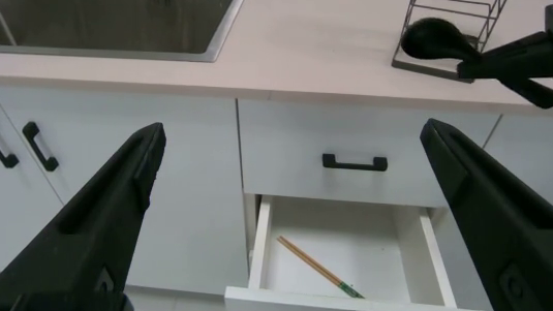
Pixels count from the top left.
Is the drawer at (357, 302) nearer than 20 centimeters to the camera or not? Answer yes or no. No
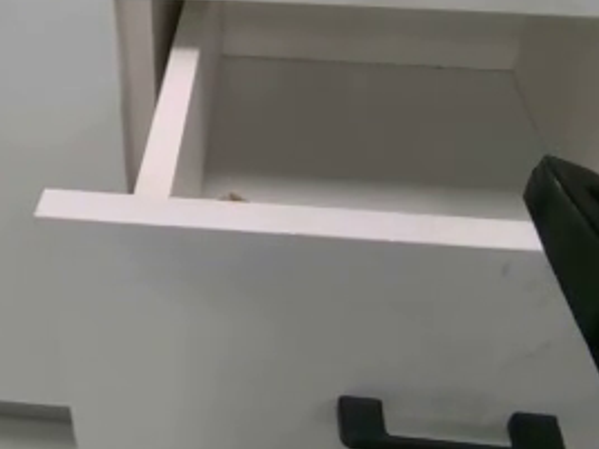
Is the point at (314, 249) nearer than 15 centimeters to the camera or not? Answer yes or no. No
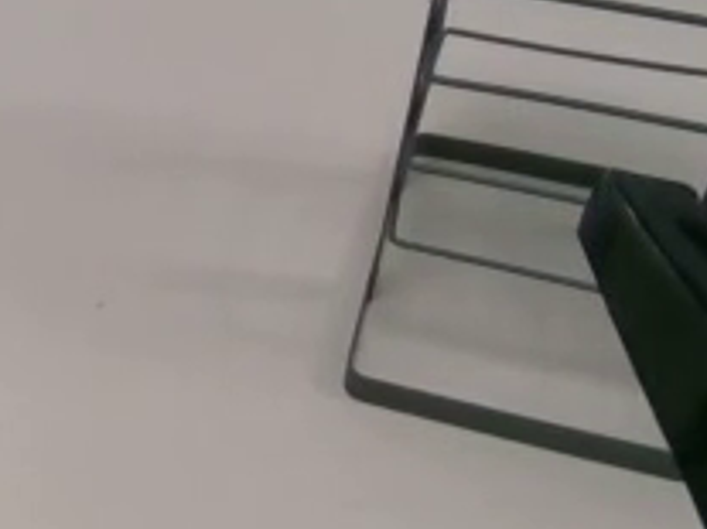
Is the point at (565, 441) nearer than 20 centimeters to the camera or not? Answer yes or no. No
